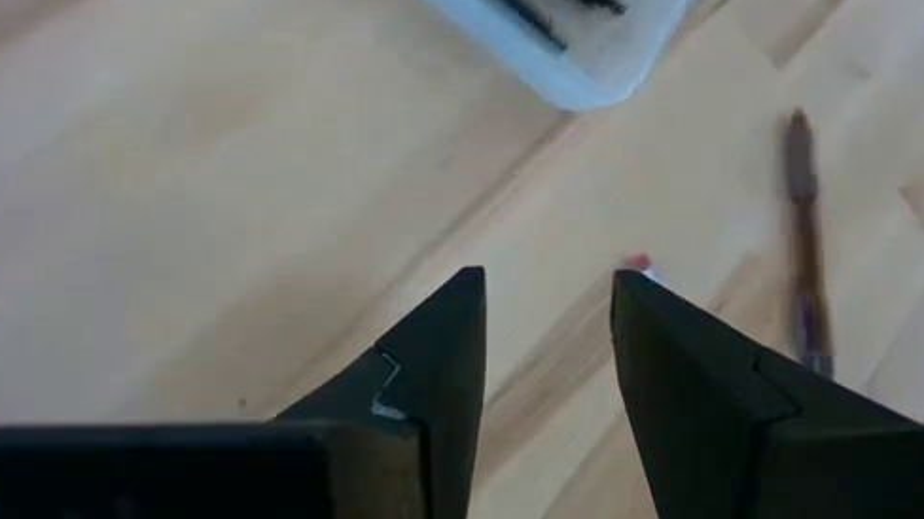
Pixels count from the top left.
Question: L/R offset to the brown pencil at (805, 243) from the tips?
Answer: Right: 13.7 cm

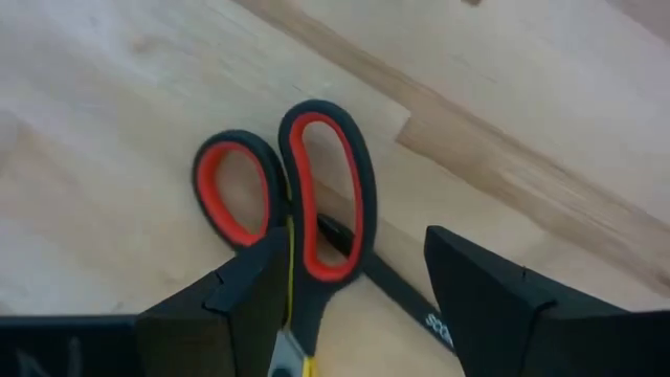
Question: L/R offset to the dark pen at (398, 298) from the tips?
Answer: Right: 1.5 cm

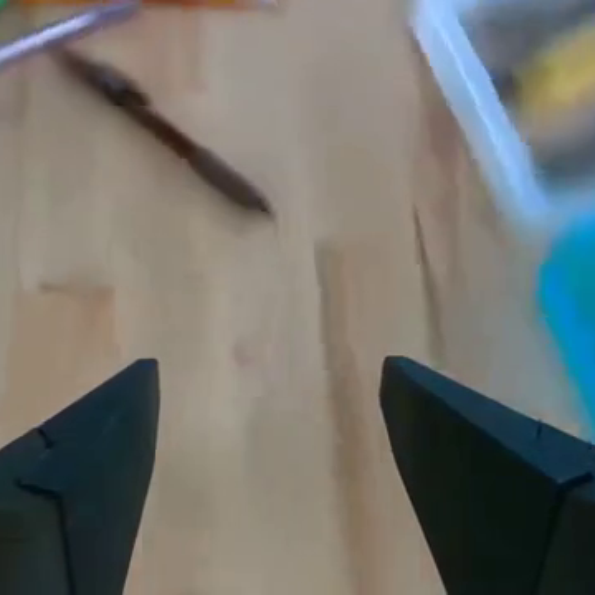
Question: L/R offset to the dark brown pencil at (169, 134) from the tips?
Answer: Left: 3.9 cm

